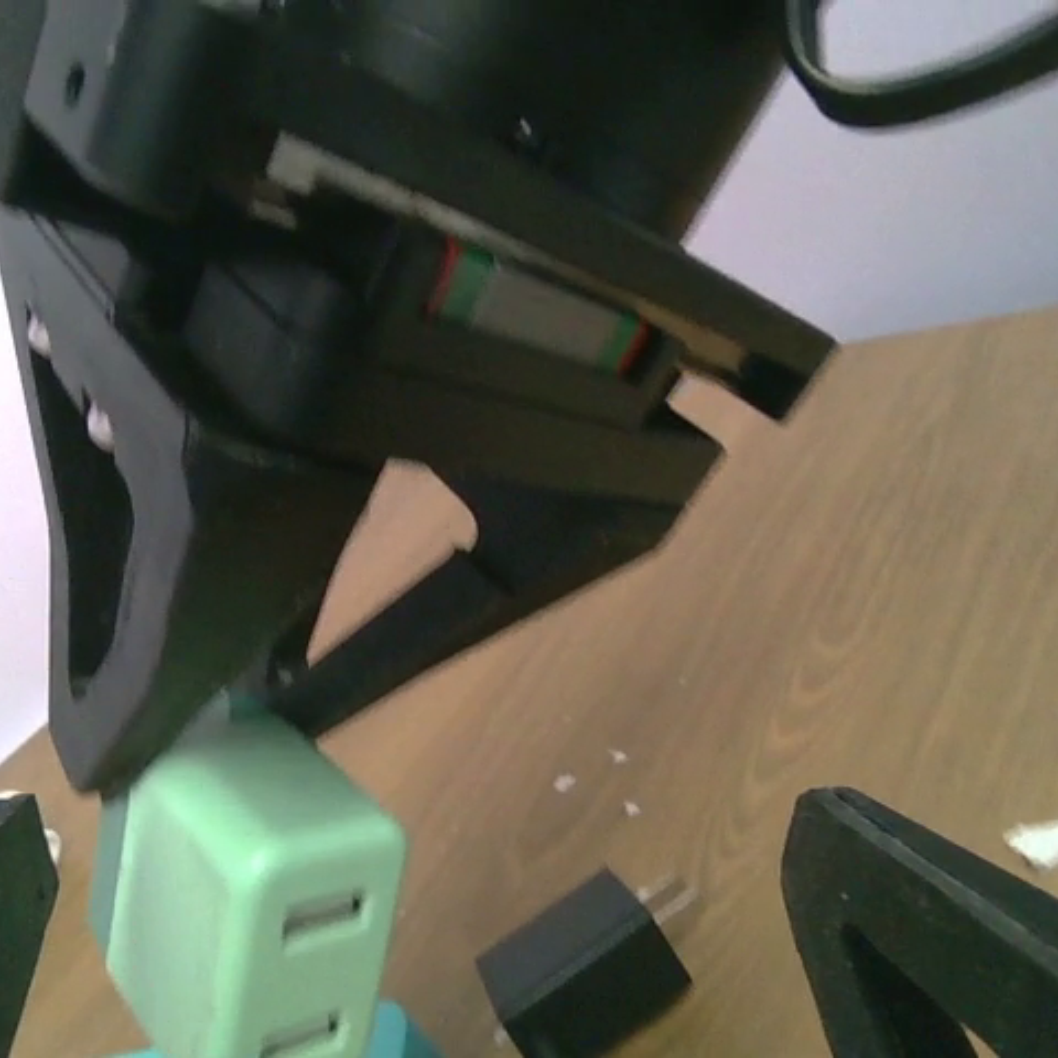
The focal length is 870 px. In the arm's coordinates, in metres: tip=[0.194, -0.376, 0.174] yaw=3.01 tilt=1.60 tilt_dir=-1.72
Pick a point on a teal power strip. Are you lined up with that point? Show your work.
Teal power strip: at (245, 891)
Spot straight below the gripper: (418, 848)
Error right in the image ≈ -0.021 m
Error up in the image ≈ 0.001 m
Image right, in the arm's axes = (cos(yaw), sin(yaw)) = (cos(3.01), sin(3.01)) = (-0.991, 0.131)
Image up, in the arm's axes = (-sin(yaw), cos(yaw)) = (-0.131, -0.991)
Move = error right * image right + error up * image up = -0.021 * (-0.991, 0.131) + 0.001 * (-0.131, -0.991) = (0.021, -0.004) m
Goal = tip + move = (0.194, -0.376) + (0.021, -0.004) = (0.215, -0.380) m
Distance to move = sqrt(0.021^2 + (-0.004)^2) = 0.021 m
Lined up (within 0.02 m)? 0.021 >= 0.02, so no
